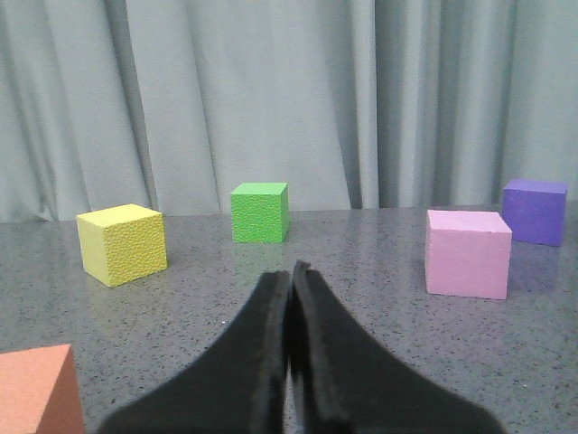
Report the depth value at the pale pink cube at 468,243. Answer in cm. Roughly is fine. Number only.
37

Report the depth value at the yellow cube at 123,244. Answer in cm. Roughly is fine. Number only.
42

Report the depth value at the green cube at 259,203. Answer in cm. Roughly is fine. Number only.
51

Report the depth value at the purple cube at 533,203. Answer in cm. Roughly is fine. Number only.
49

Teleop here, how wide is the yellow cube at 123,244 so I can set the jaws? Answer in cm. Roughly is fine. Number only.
8

